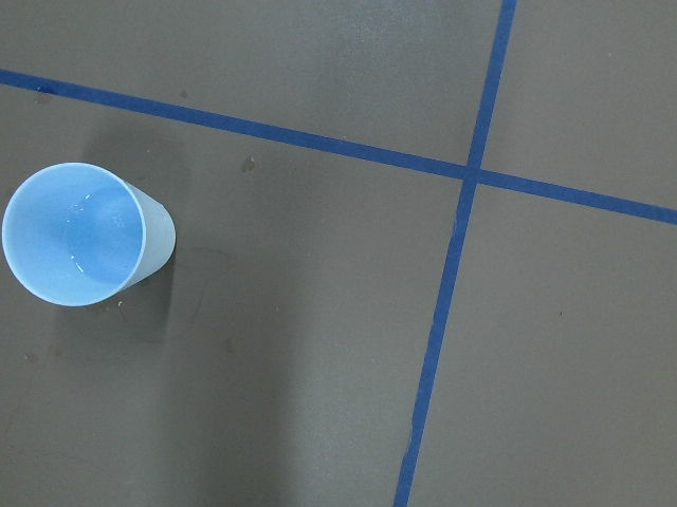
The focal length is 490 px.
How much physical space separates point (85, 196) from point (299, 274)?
14.7 centimetres

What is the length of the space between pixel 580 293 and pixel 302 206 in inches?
8.10

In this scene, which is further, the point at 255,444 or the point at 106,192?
the point at 255,444

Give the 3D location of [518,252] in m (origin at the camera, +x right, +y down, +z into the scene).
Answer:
(0.127, 0.001, 0.344)

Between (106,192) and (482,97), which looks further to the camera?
(482,97)

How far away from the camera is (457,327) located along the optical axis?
34.5cm

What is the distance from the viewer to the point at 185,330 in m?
0.343

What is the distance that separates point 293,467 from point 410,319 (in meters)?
0.134

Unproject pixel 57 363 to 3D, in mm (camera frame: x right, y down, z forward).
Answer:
(-197, 79, 342)

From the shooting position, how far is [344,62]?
0.340 metres

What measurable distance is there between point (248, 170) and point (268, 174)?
14mm

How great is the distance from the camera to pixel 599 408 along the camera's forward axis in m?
0.346

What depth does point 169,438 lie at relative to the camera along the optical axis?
0.343m

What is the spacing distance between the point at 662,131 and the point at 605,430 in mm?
216

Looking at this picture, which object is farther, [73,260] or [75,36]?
[75,36]

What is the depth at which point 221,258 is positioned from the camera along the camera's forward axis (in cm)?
34.2

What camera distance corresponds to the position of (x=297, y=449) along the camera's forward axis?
0.345 meters

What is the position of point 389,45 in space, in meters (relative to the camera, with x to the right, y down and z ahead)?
(0.036, -0.144, 0.341)

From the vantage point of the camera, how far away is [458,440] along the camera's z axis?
0.346 m

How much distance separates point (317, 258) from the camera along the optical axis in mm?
342

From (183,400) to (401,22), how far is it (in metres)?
0.306
